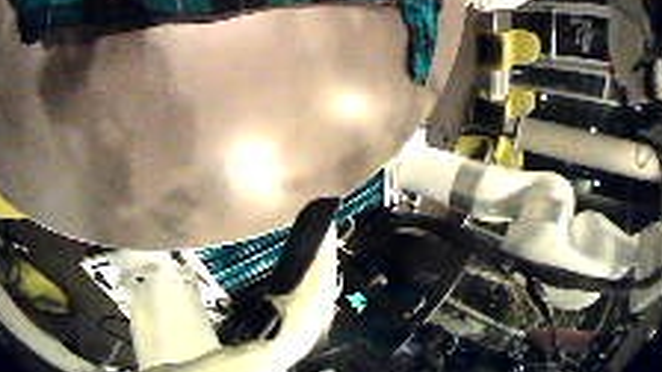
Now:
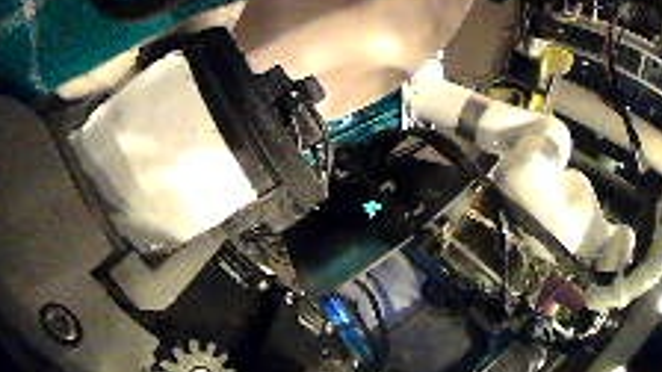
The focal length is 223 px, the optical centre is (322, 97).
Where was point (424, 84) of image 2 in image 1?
[406, 154]
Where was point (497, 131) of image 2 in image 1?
[498, 199]
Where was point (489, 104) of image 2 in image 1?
[482, 171]
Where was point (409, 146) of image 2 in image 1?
[390, 221]
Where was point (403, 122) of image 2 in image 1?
[385, 197]
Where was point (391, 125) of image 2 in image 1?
[373, 201]
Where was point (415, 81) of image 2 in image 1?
[398, 154]
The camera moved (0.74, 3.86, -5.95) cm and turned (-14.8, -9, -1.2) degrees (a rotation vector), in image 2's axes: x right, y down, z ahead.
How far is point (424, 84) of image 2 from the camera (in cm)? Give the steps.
In image 1: (406, 154)
Lens distortion: small
Corrected for the turn = (406, 154) rotated by (14.8, 9, 1.2) degrees = (445, 99)
Parallax in x = 445 - 424 = 21 px
Pixels from centre = 445 - 322 = 123 px
Depth = (focal length * move right - pixels from centre * move ahead) / parallax = (223 * 0.74 - 123 * (-5.95)) / 21 = (165.02 - (-731.85)) / 21 = 896.87 / 21 = 42.7 cm
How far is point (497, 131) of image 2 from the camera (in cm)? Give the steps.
In image 1: (498, 199)
Lens distortion: too large to triangulate
Depth: about 30.4 cm
